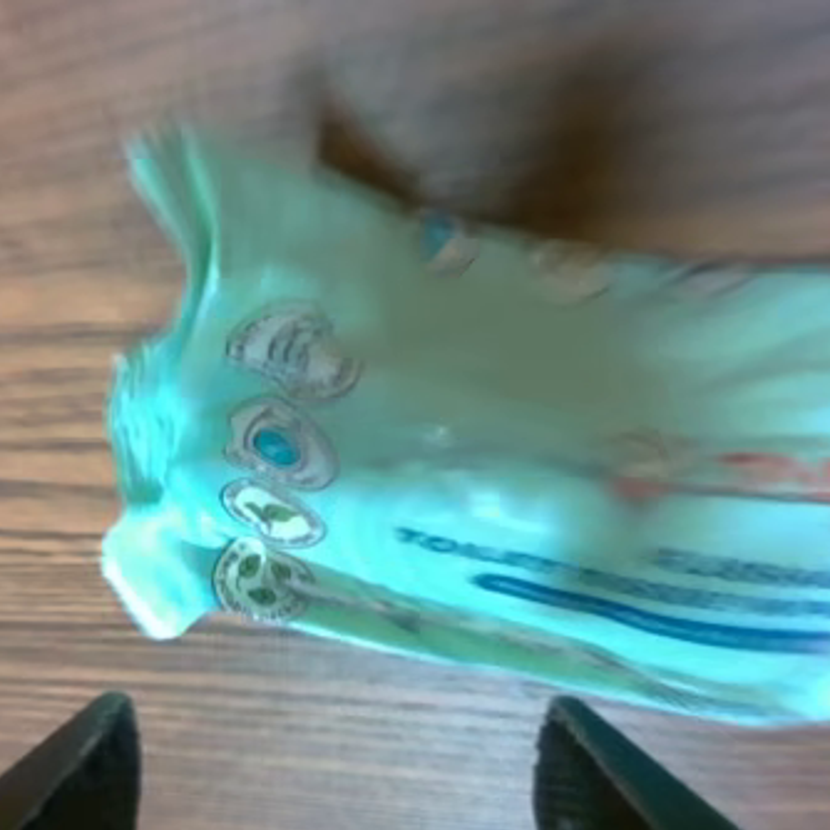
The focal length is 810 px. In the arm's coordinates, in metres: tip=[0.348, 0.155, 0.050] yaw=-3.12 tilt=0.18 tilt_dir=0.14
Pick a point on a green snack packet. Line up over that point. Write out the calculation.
Green snack packet: pixel (629, 475)
Spot straight below the gripper: (387, 512)
Offset right in the image ≈ 0.036 m
Offset up in the image ≈ 0.017 m
Image right, in the arm's axes = (cos(yaw), sin(yaw)) = (cos(-3.12), sin(-3.12)) = (-1.000, -0.022)
Image up, in the arm's axes = (-sin(yaw), cos(yaw)) = (0.022, -1.000)
Move = offset right × image right + offset up × image up = 0.036 × (-1.000, -0.022) + 0.017 × (0.022, -1.000) = (-0.036, -0.018) m
New position = tip + move = (0.348, 0.155) + (-0.036, -0.018) = (0.312, 0.137) m
Distance to move = √((-0.036)² + (-0.018)²) = 0.040 m
Lined up already (within 0.02 m)? 0.040 ≥ 0.02, so no
